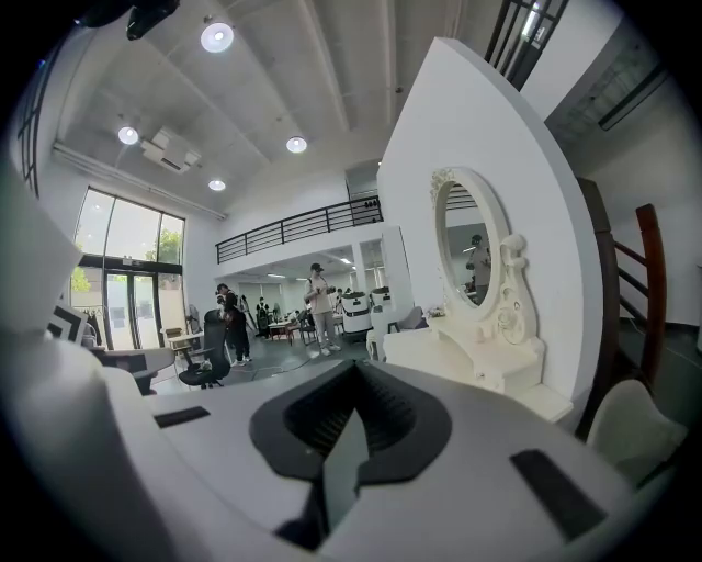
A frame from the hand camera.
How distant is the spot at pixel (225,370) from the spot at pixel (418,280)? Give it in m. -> around 2.50 meters
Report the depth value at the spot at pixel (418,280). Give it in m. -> around 1.72 meters
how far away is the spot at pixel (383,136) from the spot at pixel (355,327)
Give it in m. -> around 5.54 meters
